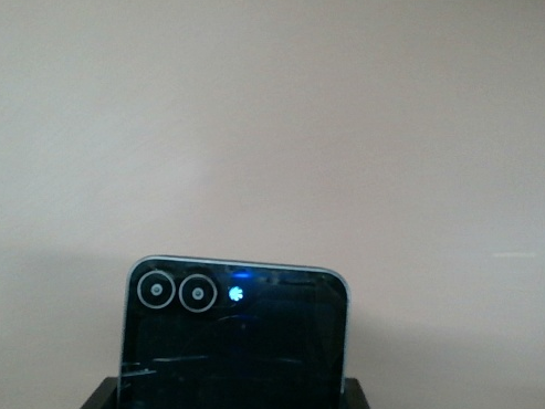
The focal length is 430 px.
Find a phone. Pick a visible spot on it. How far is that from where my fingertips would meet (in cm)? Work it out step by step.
Where the fingertips would meet: at (234, 395), depth ≈ 16.4 cm
Phone: at (231, 387), depth ≈ 14.3 cm
Forward = object depth - fingertip depth = 14.3 - 16.4 = -2.1 cm
Right of the fingertips ≈ 0.0 cm
Down from the fingertips ≈ -1.0 cm
Total distance = √(forward² + right² + down²) = √((-2.1)² + 0.0² + (-1.0)²) = 2.3 cm
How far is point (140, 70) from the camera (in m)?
0.236
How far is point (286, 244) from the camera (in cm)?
24.0
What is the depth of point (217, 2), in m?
0.241
